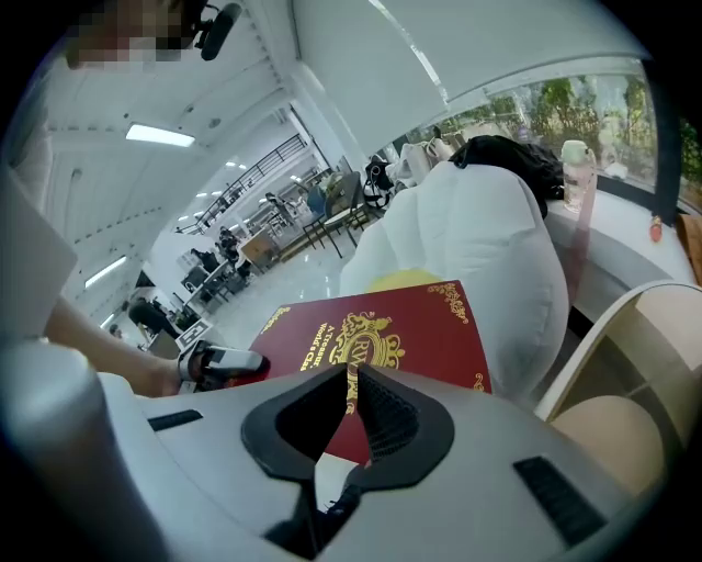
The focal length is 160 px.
- What's the z-distance of point (319, 215) from the camera, in centimeters? Digits only.
= 220
- Point (360, 291) is how far from the camera, in centimeters? Digits only.
= 78
- How far back from the lens is point (269, 266), in centimeters? Digits only.
= 337
- I'm checking: point (244, 335) further than 100 cm from the camera?
= Yes
- Could you estimate how far point (456, 148) is from the camera, in centimeters? Digits only.
= 61
